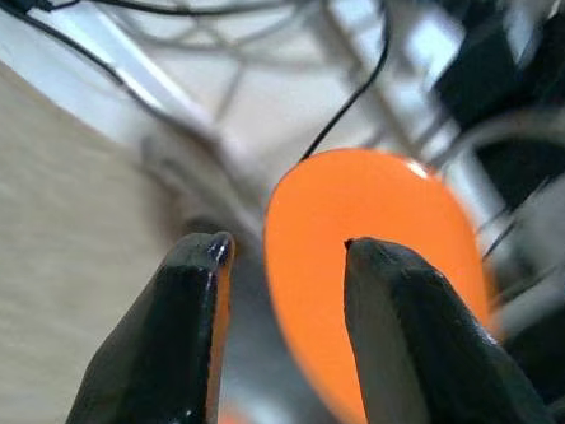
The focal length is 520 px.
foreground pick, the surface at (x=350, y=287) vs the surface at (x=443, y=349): the surface at (x=443, y=349)
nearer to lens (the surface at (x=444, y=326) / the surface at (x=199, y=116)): the surface at (x=444, y=326)
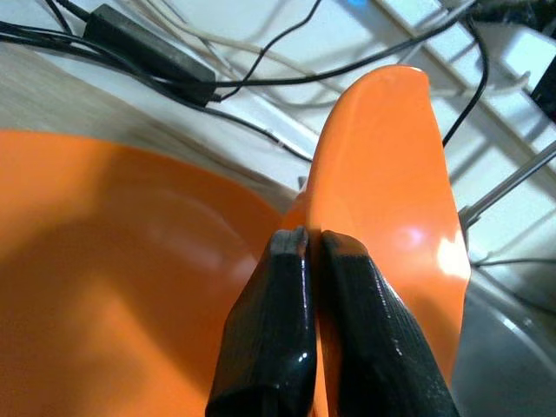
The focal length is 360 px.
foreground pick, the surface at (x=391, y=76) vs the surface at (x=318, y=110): the surface at (x=391, y=76)
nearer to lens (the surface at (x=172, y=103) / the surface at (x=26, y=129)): the surface at (x=26, y=129)
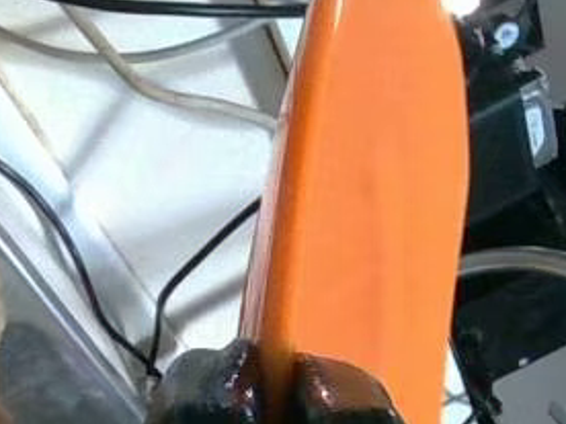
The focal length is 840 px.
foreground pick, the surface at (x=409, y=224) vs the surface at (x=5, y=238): the surface at (x=409, y=224)
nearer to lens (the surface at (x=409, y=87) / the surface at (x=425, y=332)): the surface at (x=409, y=87)
